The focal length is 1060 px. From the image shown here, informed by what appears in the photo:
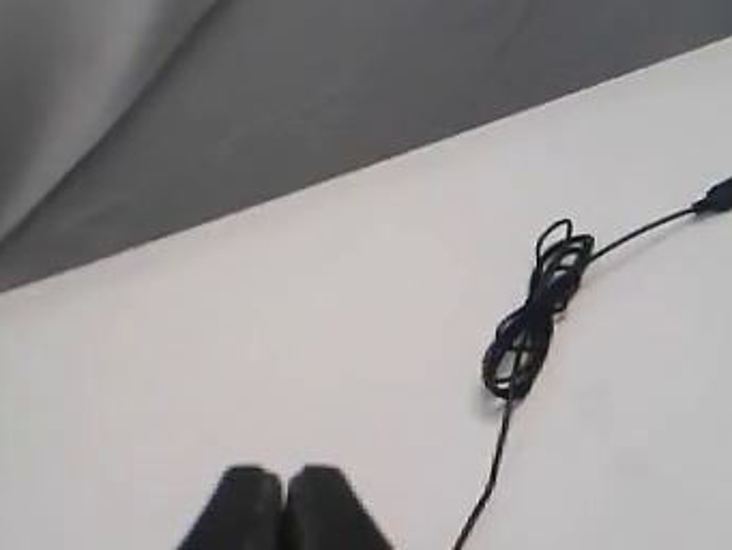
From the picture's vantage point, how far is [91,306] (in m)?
0.746

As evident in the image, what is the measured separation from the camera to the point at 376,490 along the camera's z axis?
0.488 metres

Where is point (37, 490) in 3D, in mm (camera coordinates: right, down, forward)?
(-192, 126, 603)

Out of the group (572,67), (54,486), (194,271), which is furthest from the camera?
(572,67)

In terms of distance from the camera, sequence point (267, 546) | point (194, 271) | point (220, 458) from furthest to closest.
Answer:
point (194, 271), point (220, 458), point (267, 546)

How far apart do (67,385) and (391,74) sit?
1.863ft

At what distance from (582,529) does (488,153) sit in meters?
0.293

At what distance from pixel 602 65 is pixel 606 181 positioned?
1.786 feet

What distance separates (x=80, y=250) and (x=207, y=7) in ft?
1.255

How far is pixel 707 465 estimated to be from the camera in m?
0.423

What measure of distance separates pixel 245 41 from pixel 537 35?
0.295 meters

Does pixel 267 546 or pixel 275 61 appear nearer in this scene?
pixel 267 546

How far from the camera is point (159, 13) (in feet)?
3.486

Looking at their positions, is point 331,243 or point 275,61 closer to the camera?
point 331,243

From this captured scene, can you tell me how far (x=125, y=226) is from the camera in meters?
1.273

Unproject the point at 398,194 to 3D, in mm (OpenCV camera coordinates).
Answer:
(20, -51, 672)

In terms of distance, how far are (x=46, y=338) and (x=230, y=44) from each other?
0.469 metres

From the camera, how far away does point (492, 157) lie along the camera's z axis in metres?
0.655

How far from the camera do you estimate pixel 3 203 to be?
1.241 m

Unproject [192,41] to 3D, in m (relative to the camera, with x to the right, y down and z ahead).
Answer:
(-0.183, -0.245, 1.106)

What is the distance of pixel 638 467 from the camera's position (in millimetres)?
435

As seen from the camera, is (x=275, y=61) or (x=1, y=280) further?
(x=1, y=280)

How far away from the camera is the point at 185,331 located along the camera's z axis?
2.173 ft
